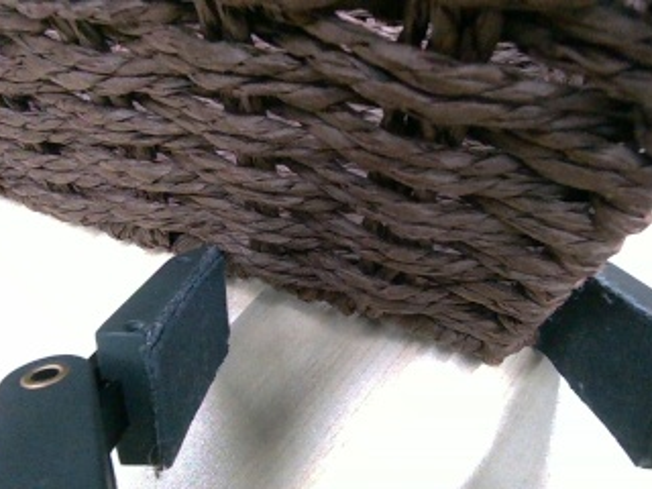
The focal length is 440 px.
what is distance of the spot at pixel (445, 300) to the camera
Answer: About 85mm.
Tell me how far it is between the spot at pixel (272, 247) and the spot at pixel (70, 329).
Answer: About 52mm.
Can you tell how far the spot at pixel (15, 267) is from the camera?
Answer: About 129mm.
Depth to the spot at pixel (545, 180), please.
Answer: About 63mm.
